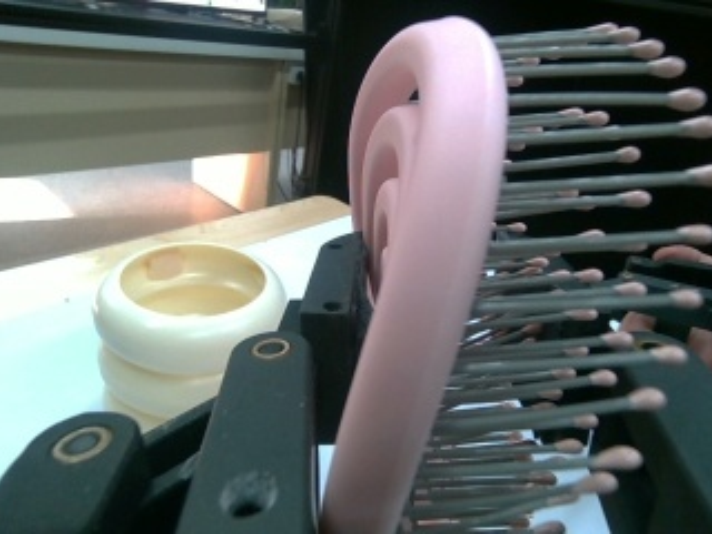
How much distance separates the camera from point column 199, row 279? about 32 cm
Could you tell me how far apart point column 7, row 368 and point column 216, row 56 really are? about 154 cm
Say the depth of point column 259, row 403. about 6 cm
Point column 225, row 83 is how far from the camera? about 171 cm
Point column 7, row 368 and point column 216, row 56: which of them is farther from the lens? point column 216, row 56
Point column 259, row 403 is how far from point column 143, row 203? about 219 cm
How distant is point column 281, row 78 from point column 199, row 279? about 166 cm
